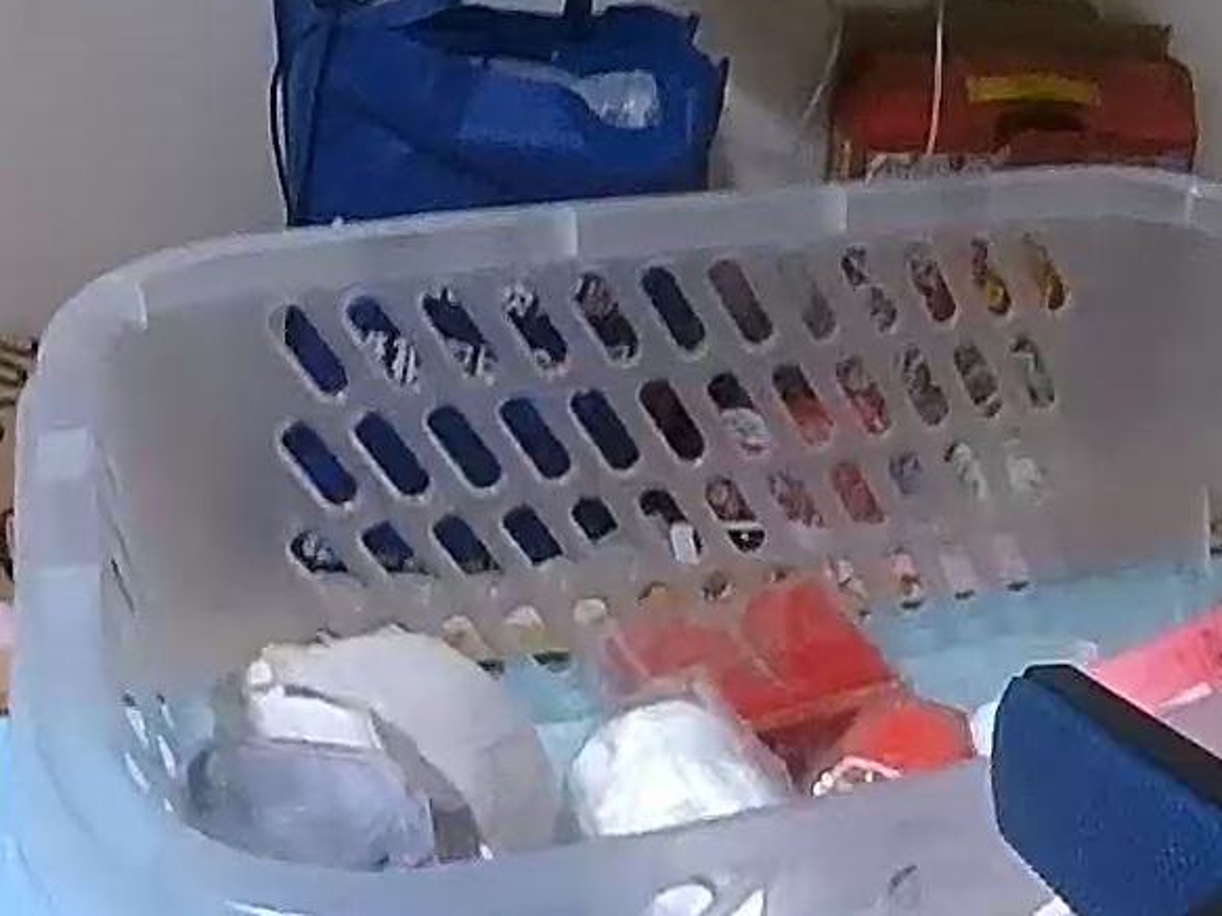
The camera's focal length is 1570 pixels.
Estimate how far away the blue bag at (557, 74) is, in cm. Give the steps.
Actual size ≈ 26.5 cm
Endpoints: (276, 101), (718, 60)
Size in the image = √((718 - 276)² + (101 - 60)²) = 444 px
Depth = focal length · actual size / size in the image = 1570 · 26.5 / 444 = 93.7 cm
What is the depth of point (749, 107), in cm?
102.9
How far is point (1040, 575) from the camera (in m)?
0.392
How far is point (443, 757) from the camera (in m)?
0.259
